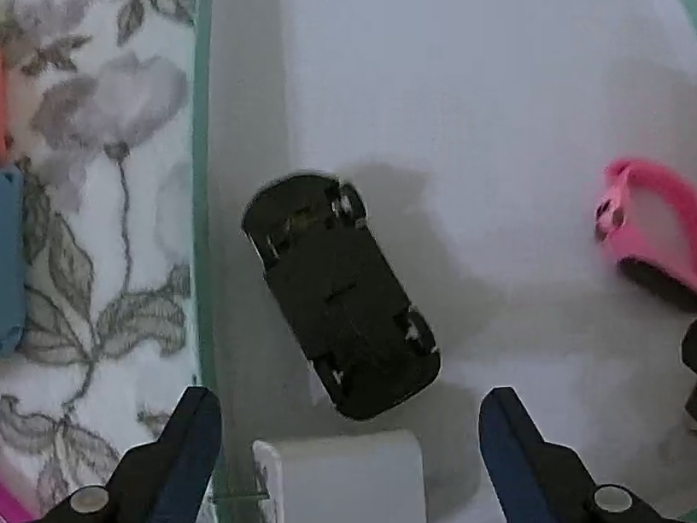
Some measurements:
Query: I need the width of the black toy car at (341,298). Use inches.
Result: 1.3 inches
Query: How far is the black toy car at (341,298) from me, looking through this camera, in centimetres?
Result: 14.6 centimetres
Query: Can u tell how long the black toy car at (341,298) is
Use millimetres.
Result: 73 millimetres
